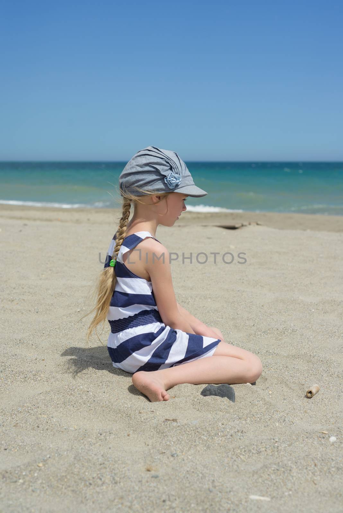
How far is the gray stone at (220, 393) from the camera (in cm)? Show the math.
Edge pixels: (201, 391), (235, 398)
Actual size ≈ 17.5 cm
Apparent size = √((235 - 201)² + (398 - 391)²) = 35 px
Focal length ≈ 420 px
Distance = focal length × actual size / apparent size = 420 × 17.5 / 35 = 210.0 cm
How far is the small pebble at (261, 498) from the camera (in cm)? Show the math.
Edge pixels: (248, 497), (270, 499)
Actual size ≈ 7.4 cm
Apparent size = √((270 - 248)² + (499 - 497)²) = 22 px
Distance = focal length × actual size / apparent size = 420 × 7.4 / 22 = 141.3 cm
